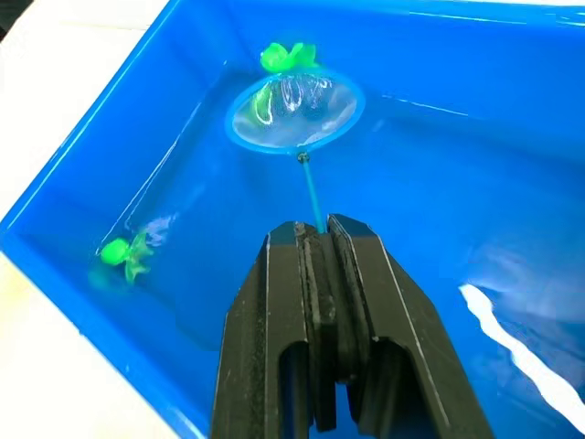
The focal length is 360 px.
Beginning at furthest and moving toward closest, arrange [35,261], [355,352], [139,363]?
[35,261] → [139,363] → [355,352]

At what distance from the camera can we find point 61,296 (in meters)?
0.156

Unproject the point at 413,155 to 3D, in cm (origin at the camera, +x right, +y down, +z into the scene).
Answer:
(6.4, -3.3, 19.0)

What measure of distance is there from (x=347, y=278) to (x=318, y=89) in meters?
0.144

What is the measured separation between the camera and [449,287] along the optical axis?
163mm

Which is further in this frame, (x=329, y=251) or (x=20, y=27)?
(x=20, y=27)

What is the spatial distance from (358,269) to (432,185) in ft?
0.436

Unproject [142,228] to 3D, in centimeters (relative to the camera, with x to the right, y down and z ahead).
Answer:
(-9.9, 0.7, 23.5)

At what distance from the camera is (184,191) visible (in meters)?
0.235

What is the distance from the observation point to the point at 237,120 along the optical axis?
18.9cm

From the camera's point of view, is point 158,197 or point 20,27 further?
point 20,27

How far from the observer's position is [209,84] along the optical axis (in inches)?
10.00

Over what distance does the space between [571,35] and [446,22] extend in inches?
1.83

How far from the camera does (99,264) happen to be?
0.216 meters

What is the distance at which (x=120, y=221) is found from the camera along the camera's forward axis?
9.20 inches

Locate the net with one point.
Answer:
(292, 111)

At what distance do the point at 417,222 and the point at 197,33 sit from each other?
0.595 ft

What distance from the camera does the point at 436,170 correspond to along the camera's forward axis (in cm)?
18.3
